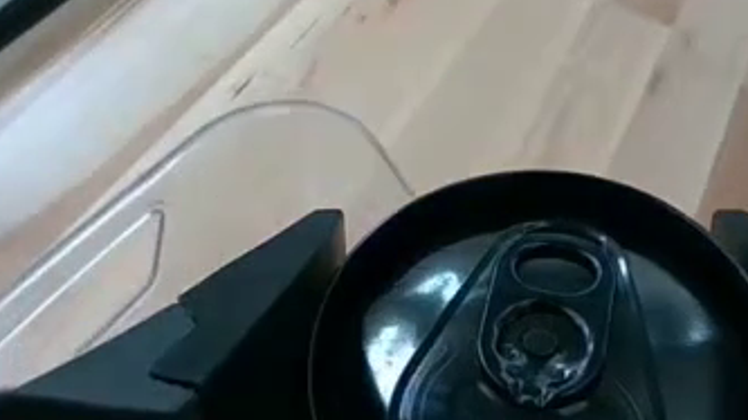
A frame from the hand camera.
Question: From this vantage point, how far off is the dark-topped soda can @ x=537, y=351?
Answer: 0.083m

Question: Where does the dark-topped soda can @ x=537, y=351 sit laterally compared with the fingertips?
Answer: 0.003m to the left

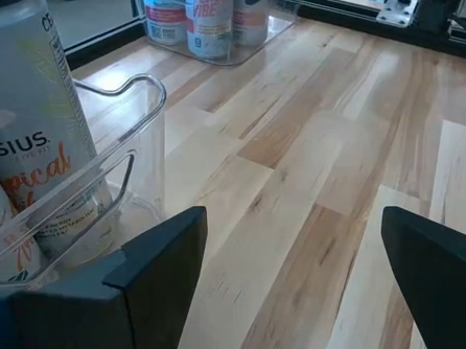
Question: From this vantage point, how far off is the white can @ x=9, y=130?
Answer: 0.142m

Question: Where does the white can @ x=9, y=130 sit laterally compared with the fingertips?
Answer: 0.120m to the left

